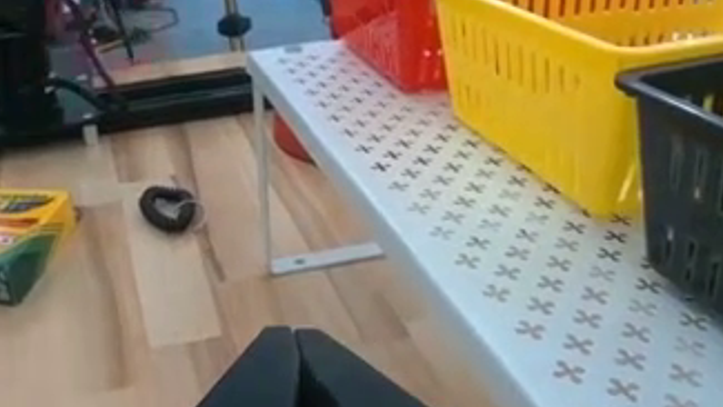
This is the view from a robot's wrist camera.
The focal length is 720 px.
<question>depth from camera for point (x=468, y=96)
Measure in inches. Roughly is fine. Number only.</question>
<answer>11</answer>
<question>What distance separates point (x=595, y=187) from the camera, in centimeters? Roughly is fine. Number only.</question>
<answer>23</answer>
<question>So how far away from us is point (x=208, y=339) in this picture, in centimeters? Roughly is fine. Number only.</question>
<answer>39</answer>
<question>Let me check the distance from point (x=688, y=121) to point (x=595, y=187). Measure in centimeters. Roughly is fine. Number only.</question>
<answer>6</answer>
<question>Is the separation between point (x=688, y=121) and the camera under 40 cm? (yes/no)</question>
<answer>Yes.</answer>
